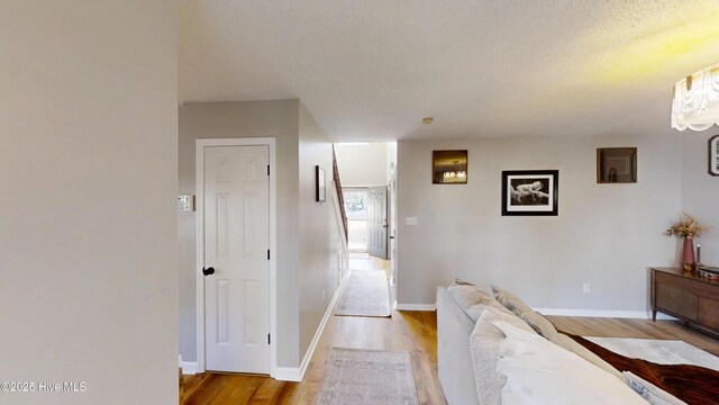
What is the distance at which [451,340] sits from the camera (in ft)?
5.75

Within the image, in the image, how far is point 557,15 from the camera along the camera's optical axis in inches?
53.0

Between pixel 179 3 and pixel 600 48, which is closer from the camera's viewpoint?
pixel 179 3

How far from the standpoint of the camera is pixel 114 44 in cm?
85

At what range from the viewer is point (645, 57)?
1.73 m

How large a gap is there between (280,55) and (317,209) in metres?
1.64

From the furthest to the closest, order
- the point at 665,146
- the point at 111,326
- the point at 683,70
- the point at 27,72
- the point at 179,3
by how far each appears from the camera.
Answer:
the point at 665,146, the point at 683,70, the point at 179,3, the point at 111,326, the point at 27,72

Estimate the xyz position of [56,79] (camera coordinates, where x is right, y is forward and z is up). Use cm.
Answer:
(-77, 71, 31)

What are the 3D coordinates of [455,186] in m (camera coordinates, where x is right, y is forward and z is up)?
(1.32, 3.81, 0.22)

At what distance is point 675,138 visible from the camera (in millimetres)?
3445

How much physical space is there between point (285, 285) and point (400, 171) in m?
2.25

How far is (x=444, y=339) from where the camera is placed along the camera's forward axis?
1947mm

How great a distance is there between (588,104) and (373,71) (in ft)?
6.90

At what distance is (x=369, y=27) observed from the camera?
1.42 meters

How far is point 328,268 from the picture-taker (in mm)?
3570

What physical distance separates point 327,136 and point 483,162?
213 centimetres

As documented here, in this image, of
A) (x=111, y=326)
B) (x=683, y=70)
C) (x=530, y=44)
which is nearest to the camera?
(x=111, y=326)

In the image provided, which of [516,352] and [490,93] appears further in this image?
[490,93]

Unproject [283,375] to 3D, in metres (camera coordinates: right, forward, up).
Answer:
(-0.62, 2.27, -1.42)

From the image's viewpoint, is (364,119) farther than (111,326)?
Yes

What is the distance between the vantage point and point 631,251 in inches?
140

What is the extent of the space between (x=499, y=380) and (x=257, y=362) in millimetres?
2052

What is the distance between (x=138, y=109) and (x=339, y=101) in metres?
1.68
